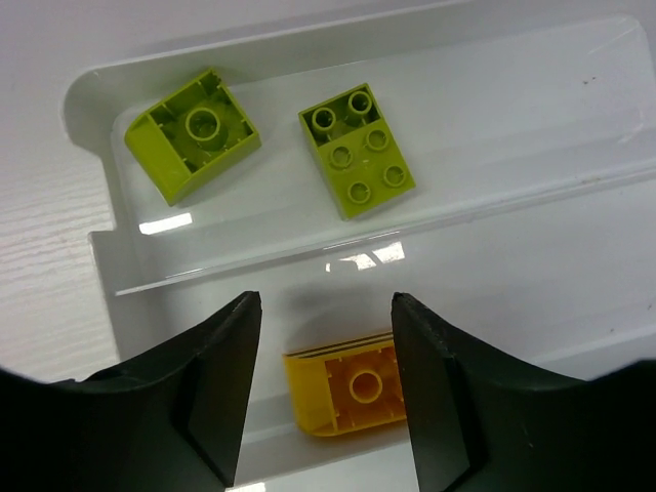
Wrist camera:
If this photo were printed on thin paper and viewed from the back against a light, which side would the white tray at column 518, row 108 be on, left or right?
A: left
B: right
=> A
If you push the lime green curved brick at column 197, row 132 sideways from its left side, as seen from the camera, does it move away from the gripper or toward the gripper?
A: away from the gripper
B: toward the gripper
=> B
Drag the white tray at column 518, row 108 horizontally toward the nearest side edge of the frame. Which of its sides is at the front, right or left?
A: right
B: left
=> A
